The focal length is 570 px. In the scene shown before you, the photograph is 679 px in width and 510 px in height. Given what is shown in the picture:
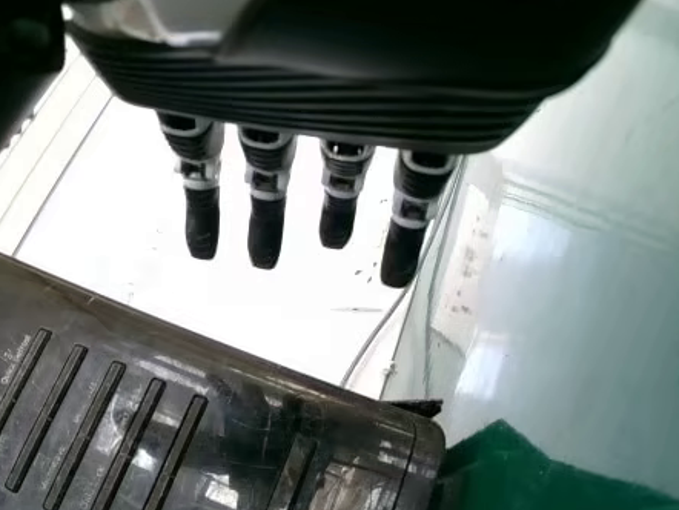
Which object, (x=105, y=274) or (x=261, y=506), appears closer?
(x=261, y=506)

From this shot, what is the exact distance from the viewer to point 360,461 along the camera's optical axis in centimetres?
19.0

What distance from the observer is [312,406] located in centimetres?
19.6

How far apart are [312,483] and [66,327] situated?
0.340ft

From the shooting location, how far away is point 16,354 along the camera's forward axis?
0.185 m

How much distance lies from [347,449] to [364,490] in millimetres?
16

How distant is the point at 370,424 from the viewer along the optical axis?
0.197 meters

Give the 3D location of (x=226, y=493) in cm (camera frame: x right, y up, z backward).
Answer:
(-3.8, -8.0, -18.0)

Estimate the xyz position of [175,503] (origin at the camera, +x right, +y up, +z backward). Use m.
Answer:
(-0.055, -0.083, -0.177)

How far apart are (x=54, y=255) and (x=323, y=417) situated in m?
0.637

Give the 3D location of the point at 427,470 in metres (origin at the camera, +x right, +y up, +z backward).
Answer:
(0.031, -0.076, -0.192)

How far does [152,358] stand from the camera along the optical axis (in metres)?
0.193

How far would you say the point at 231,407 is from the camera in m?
0.191

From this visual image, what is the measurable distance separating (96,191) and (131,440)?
0.642 metres

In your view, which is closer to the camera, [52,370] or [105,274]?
[52,370]

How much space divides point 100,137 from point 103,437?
27.41 inches

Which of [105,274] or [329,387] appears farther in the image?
[105,274]

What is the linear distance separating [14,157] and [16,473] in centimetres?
74.5

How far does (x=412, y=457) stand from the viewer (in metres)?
0.194

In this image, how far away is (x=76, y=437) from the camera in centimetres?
17.8

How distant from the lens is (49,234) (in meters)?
0.719
